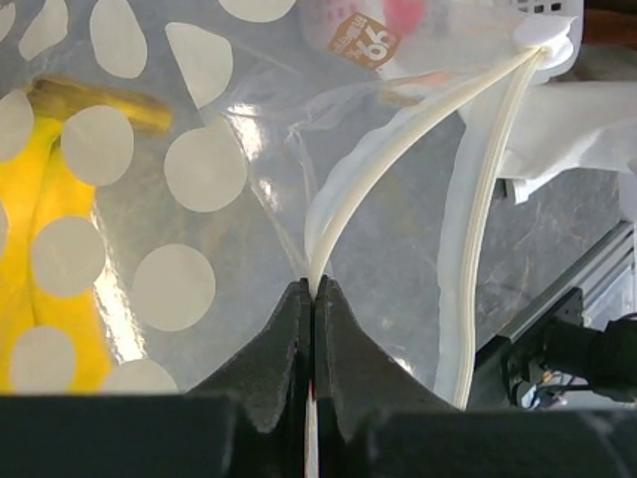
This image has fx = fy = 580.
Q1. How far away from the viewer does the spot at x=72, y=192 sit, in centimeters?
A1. About 19.1 cm from the camera.

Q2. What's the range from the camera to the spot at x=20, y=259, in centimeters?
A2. Somewhere near 19.0 cm.

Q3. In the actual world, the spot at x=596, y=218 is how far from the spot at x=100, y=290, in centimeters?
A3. I get 77.9 cm.

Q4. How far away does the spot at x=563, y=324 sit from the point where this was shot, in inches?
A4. Roughly 28.4 in.

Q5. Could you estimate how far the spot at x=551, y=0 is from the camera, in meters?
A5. 0.474 m or so.

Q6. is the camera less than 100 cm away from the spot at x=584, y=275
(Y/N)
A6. Y

